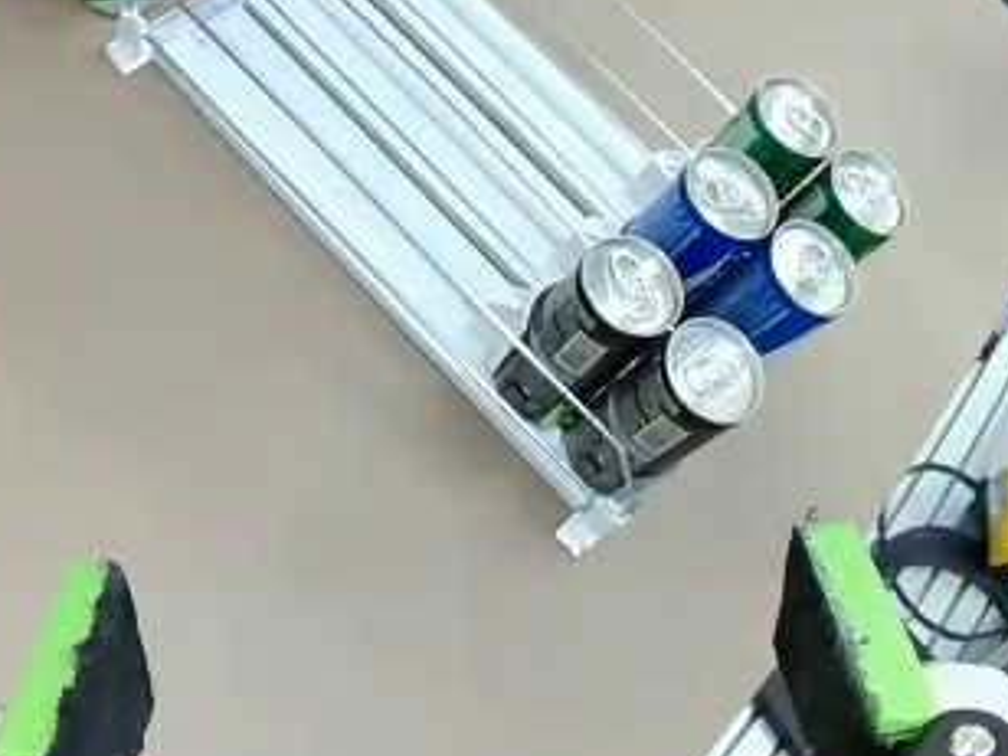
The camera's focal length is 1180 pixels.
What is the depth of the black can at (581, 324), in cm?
56.2
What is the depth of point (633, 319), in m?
0.52
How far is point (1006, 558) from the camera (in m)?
0.82
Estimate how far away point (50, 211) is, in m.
0.60
